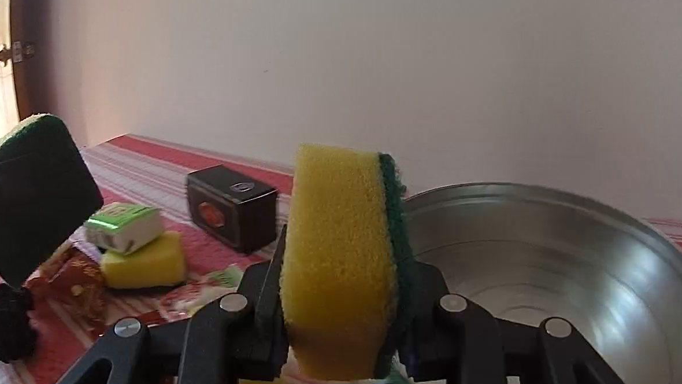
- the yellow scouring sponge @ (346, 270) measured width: 2.9 centimeters.
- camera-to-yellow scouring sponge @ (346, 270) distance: 7.1 centimeters.
